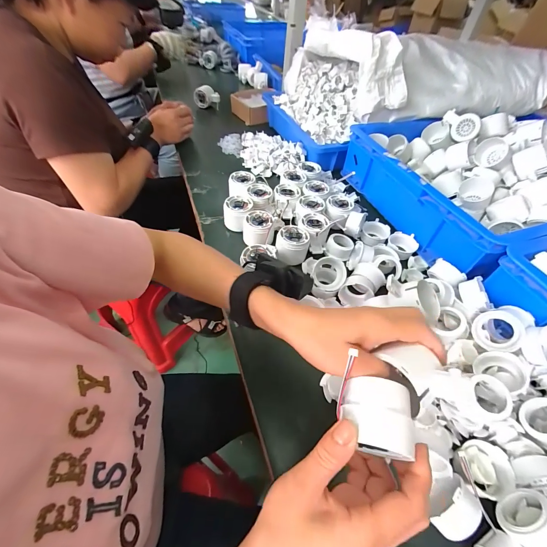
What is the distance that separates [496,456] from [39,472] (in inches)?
16.94

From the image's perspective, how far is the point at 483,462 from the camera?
31.6 centimetres

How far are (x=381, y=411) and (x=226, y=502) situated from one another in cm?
43.4

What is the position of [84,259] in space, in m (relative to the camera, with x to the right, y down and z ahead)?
(-0.163, -0.012, 0.237)

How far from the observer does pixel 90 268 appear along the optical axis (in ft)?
0.786

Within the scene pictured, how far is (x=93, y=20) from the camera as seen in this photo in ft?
1.700

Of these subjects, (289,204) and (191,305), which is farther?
(191,305)

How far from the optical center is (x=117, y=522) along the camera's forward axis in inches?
7.85

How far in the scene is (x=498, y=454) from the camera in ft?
1.028

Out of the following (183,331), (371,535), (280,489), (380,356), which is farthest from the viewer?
(183,331)

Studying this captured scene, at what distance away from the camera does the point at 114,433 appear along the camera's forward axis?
21.8cm

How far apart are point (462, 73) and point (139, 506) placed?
989mm

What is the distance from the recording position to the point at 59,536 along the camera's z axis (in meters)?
0.168

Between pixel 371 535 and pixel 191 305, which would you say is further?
pixel 191 305

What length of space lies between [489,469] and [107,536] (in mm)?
381

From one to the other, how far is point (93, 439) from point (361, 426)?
0.650ft

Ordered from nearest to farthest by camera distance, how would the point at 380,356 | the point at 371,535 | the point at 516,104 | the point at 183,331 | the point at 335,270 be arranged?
1. the point at 371,535
2. the point at 380,356
3. the point at 335,270
4. the point at 516,104
5. the point at 183,331

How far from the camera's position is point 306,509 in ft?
0.599

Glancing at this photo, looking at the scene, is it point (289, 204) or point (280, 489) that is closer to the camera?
point (280, 489)

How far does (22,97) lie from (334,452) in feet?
2.228

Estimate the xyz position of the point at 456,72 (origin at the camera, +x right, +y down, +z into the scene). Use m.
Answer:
(0.435, -0.478, 0.672)

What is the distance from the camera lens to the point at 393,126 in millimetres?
683

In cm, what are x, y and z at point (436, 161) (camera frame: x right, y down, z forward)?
(39.2, -27.1, 67.7)
